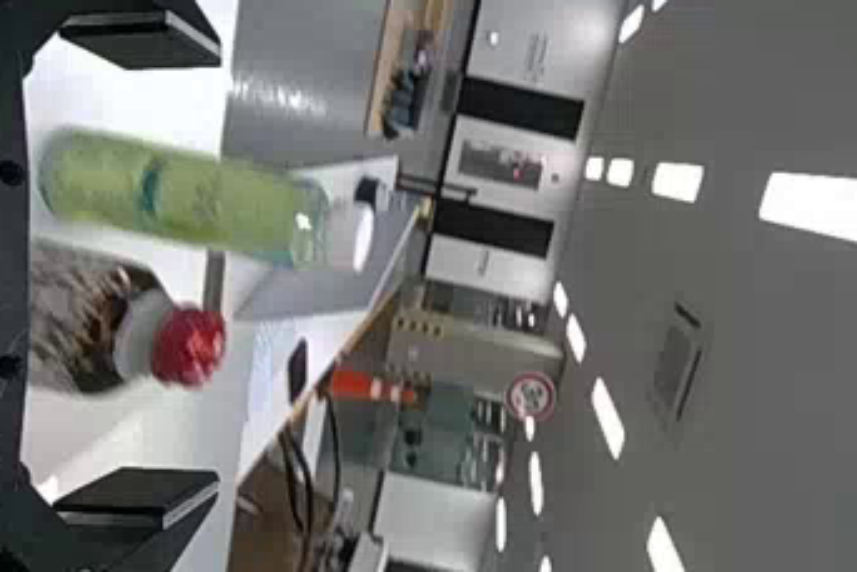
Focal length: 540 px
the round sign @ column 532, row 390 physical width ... 437 mm.
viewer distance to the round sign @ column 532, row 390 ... 4980 mm.
